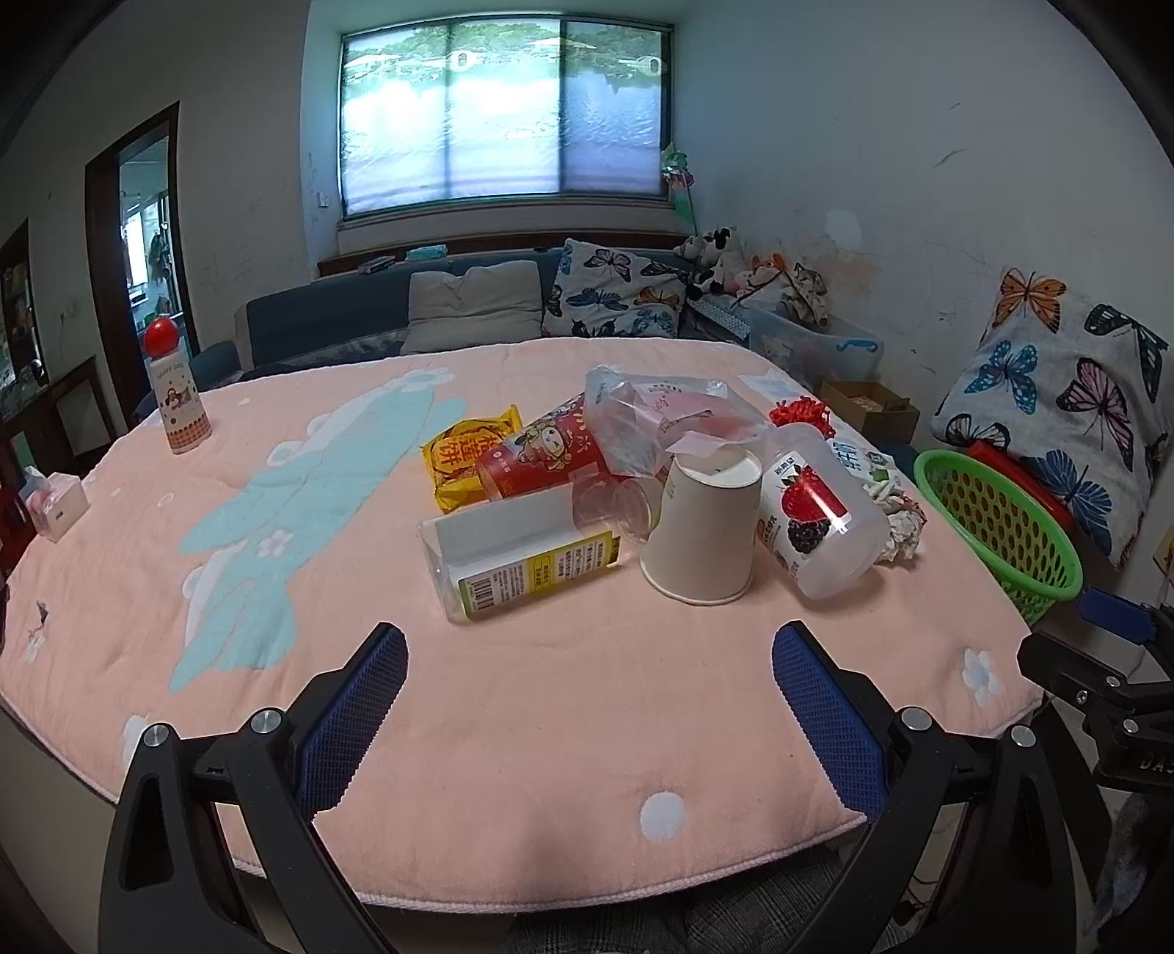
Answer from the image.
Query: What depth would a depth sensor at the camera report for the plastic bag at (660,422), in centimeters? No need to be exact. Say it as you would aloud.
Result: Twenty-five centimetres
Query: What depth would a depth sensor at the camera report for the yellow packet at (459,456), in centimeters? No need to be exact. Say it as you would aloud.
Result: Thirty-six centimetres
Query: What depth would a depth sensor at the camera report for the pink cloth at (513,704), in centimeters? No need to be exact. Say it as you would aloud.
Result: Twenty-one centimetres
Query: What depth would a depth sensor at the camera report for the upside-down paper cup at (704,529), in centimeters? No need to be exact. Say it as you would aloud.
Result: Twenty-four centimetres
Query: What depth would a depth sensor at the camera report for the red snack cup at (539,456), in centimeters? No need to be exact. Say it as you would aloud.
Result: Thirty centimetres
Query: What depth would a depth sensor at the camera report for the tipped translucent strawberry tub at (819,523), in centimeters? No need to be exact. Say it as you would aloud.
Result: Twenty-four centimetres
